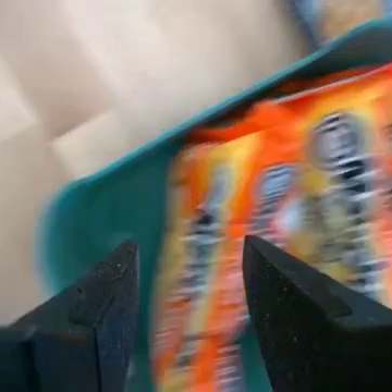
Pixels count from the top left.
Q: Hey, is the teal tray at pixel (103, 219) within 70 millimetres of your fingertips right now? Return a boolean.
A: False
